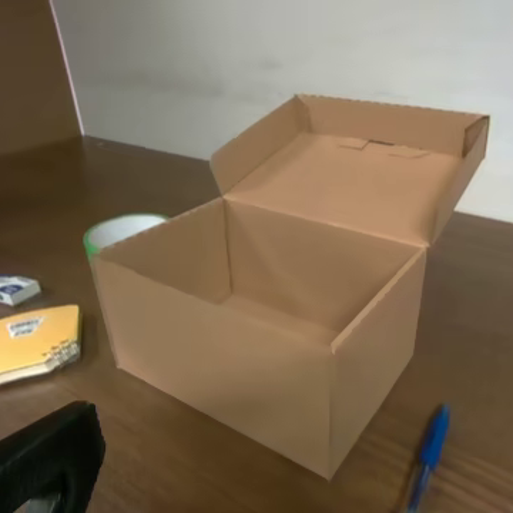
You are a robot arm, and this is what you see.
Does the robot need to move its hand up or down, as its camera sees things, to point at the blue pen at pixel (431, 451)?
down

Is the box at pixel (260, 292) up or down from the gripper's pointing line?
down

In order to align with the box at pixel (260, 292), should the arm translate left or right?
left

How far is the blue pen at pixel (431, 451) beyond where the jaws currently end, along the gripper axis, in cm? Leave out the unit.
14.0

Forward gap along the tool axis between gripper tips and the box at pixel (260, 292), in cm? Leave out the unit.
31.2

